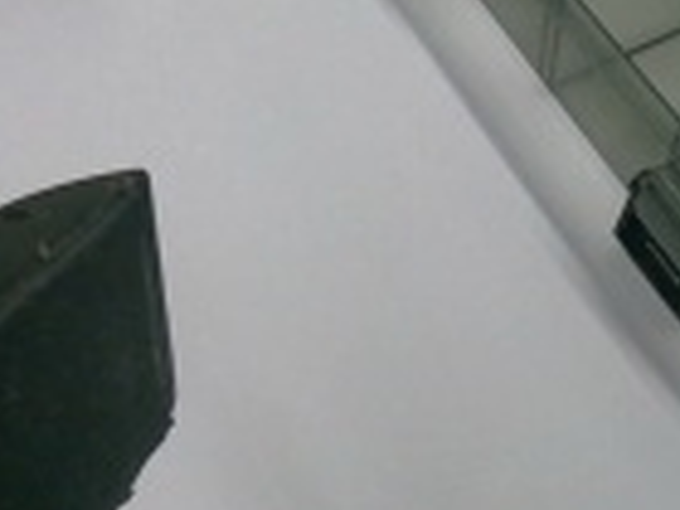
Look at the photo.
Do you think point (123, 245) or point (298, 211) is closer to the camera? Point (123, 245).
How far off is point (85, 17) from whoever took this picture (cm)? 27.9 cm.
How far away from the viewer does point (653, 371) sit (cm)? 22.1 cm.
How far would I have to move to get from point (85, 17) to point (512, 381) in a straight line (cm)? 14.2 cm.
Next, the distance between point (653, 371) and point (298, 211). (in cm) 8.7 cm.
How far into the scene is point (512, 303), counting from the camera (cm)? 23.2 cm.
